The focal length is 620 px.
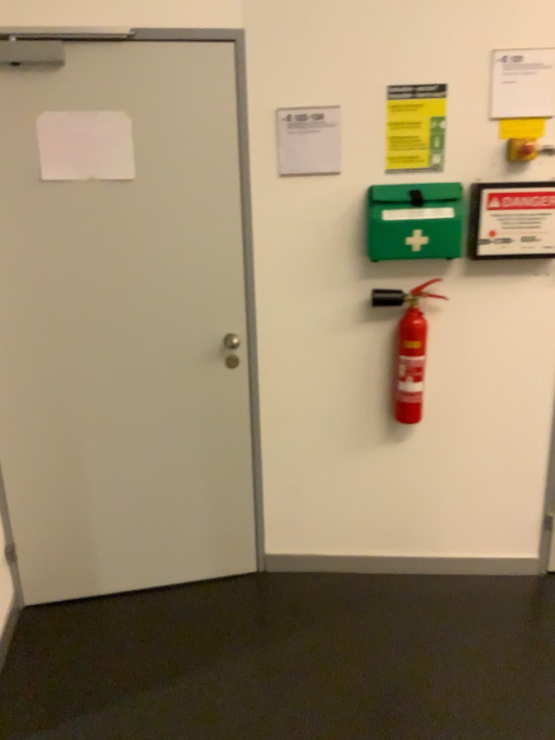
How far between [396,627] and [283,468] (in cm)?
72

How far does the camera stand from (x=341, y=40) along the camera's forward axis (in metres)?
2.04

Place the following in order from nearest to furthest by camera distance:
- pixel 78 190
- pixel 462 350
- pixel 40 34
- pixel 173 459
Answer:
pixel 40 34 → pixel 78 190 → pixel 462 350 → pixel 173 459

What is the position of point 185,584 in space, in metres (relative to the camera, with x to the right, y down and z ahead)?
(-0.38, 0.92, 2.57)

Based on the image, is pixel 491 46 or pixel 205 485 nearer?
pixel 491 46

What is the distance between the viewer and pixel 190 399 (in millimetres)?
2400

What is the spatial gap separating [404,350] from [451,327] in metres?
0.22

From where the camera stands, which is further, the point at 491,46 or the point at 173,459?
the point at 173,459

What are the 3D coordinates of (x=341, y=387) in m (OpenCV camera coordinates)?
(0.25, 0.10, 2.40)

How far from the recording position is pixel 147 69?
2088 mm

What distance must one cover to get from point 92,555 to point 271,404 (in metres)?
0.95

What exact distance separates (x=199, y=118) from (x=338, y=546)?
1748mm

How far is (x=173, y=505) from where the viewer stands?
2518 millimetres

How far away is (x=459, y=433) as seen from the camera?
94.6 inches

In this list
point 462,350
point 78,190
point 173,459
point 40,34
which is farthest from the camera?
point 173,459

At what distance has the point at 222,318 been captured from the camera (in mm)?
2324

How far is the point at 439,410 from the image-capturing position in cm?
238

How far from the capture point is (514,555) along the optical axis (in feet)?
8.33

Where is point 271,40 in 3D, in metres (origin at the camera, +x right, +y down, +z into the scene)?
(-0.01, -1.06, 2.05)

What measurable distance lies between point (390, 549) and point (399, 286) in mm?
1096

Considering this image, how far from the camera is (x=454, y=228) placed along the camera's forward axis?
2123mm

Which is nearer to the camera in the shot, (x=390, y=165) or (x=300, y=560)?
(x=390, y=165)

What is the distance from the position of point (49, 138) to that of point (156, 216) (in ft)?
1.38
